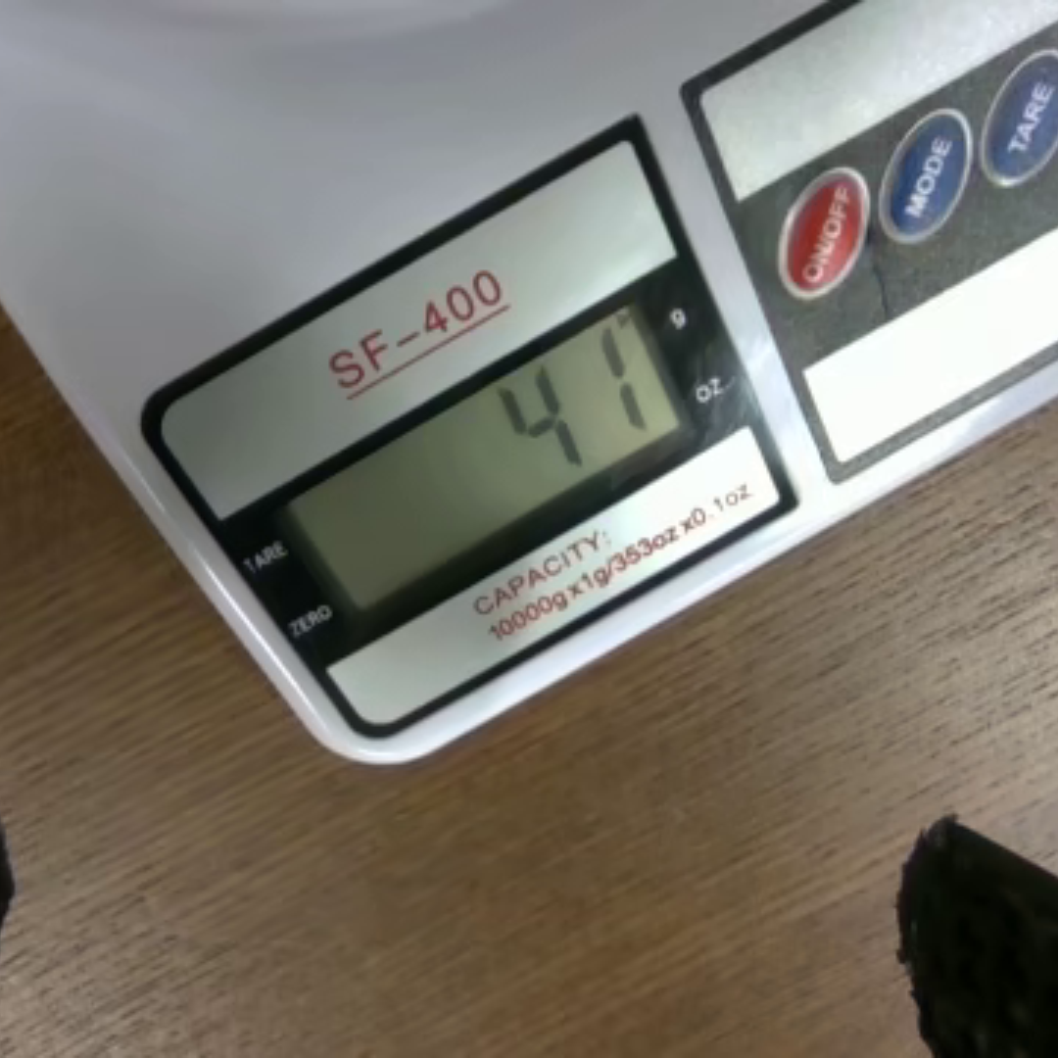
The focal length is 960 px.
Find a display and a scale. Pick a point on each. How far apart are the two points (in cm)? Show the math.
Display: pixel (577, 409), depth ≈ 12.1 cm
Scale: pixel (518, 292), depth ≈ 11.4 cm
Difference across the image ≈ 1.5 cm
Depth difference = 12.1 - 11.4 = 0.7 cm
Distance = √(difference across the image² + depth difference²) = √(1.5² + 0.7²) = 1.7 cm
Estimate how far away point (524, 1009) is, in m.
0.166
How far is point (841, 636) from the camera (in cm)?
15.4
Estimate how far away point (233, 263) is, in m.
0.108
